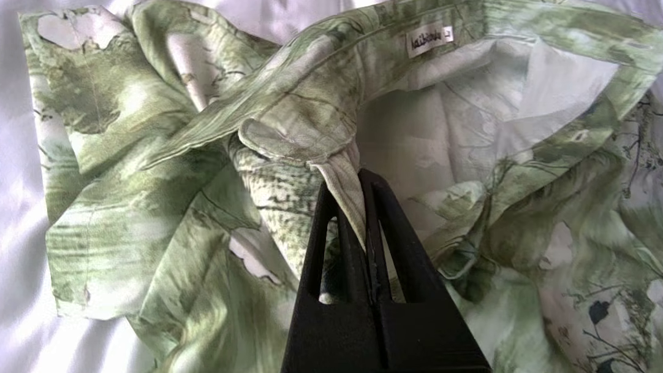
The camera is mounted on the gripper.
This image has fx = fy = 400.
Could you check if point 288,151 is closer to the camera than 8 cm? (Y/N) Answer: N.
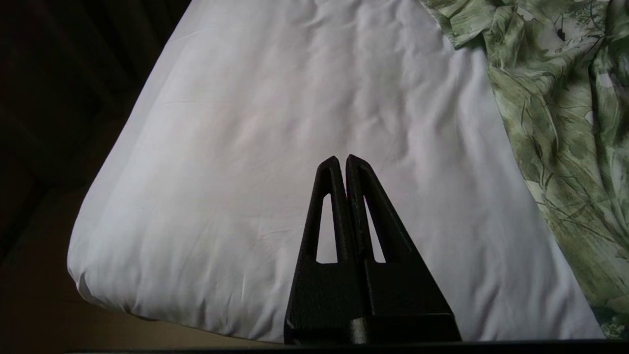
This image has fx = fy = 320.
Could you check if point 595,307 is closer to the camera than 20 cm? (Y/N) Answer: N.
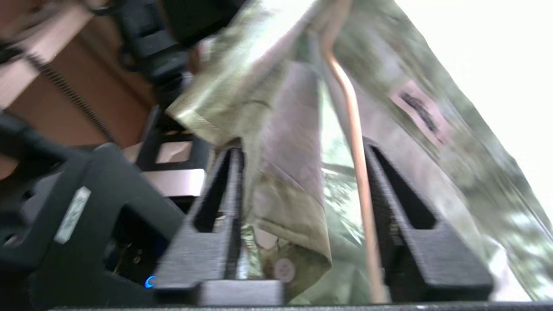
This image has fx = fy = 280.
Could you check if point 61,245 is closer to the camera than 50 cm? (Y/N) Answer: Y.
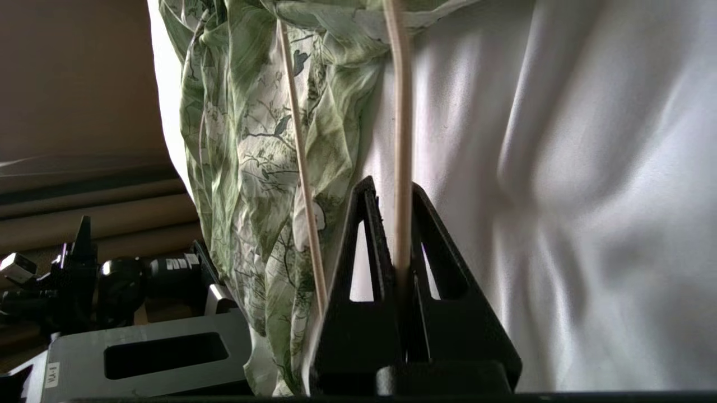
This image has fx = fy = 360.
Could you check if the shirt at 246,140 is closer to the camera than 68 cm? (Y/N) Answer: Y.
